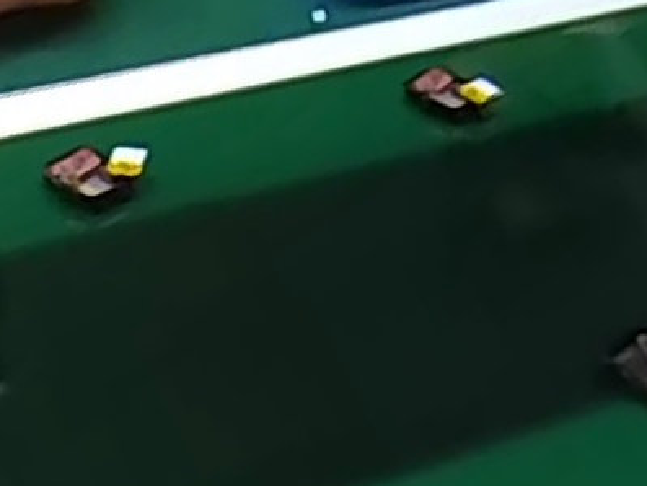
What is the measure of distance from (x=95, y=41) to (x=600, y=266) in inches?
35.21

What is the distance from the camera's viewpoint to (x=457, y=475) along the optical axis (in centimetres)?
70.1

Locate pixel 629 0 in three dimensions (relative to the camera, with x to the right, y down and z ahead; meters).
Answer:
(0.223, -0.178, 0.921)

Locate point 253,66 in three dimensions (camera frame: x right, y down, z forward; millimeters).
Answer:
(-47, -118, 811)

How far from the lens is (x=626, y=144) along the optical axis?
1.46m

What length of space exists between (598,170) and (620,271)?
0.446ft

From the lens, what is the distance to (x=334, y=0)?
874mm

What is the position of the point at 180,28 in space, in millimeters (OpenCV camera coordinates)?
(-99, -148, 835)

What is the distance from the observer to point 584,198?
1.56 metres

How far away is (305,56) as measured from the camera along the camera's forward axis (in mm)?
819

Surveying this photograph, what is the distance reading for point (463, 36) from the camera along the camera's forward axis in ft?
2.88

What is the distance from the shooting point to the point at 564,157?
1.54m

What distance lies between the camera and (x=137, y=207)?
26.02 inches

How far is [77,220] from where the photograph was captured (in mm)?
655

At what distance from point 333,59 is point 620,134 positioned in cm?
72.5
